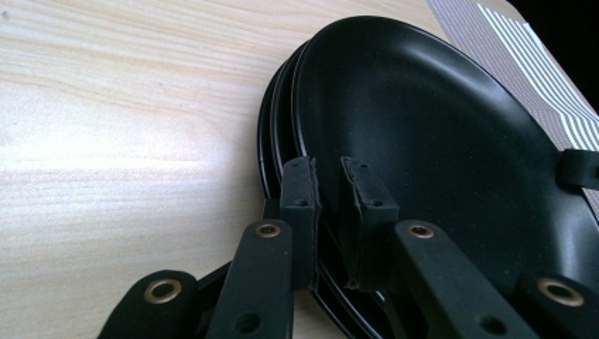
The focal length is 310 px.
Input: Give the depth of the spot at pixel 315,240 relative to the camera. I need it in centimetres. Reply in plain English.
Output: That's 8.1 cm.
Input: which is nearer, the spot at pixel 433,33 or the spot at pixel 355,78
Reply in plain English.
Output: The spot at pixel 355,78 is closest.
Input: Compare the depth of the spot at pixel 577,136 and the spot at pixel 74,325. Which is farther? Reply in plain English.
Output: Farther: the spot at pixel 577,136
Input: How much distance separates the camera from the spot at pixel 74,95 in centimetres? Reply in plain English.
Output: 13.7 cm from the camera.
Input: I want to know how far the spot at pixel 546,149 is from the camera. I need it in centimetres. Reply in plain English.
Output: About 21.6 cm.
